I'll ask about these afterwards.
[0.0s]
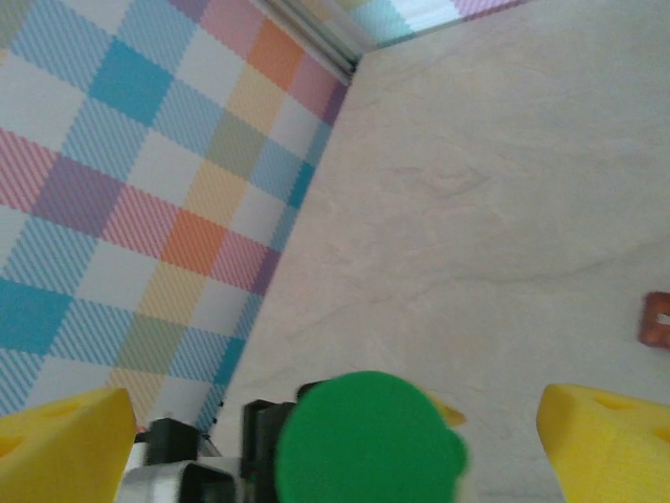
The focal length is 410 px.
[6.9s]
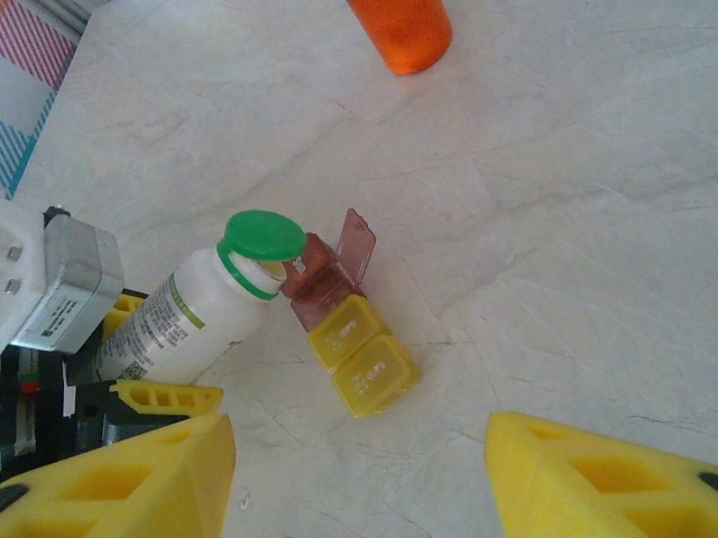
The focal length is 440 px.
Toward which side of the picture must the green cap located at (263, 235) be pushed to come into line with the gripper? Right
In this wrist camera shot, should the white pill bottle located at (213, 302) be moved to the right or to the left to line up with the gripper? Right
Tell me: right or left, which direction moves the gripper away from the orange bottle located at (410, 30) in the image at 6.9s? Left
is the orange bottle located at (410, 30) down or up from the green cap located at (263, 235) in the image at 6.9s Up
